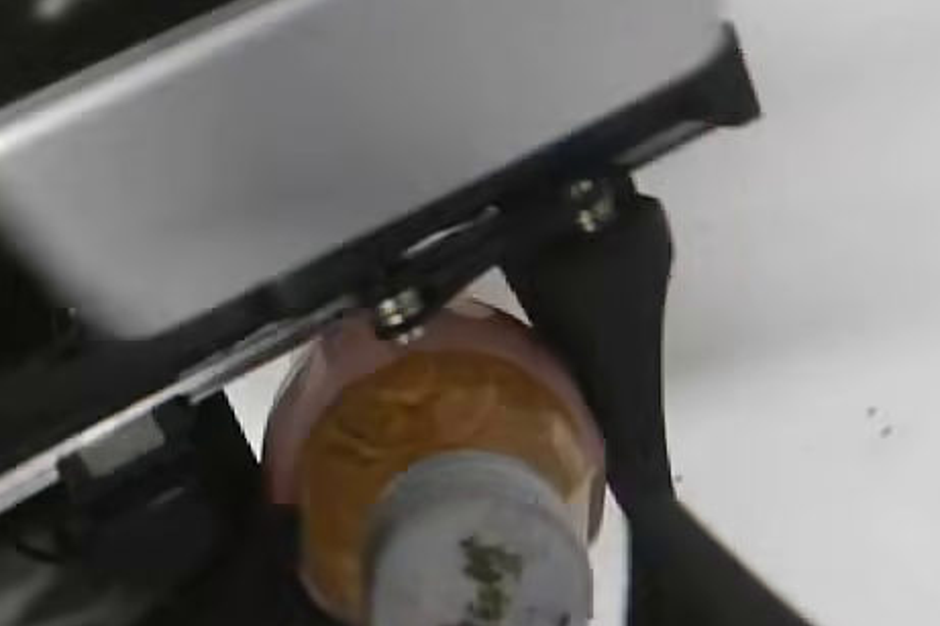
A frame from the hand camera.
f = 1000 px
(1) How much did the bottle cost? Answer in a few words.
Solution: Can't tell from the photo.
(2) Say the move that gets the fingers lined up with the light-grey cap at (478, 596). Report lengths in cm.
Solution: right 0.1 / down 0.3
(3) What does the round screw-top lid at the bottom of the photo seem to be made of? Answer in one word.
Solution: Plastic
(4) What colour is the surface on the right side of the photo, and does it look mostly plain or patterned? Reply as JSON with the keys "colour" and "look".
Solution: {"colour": "white", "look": "mostly plain"}
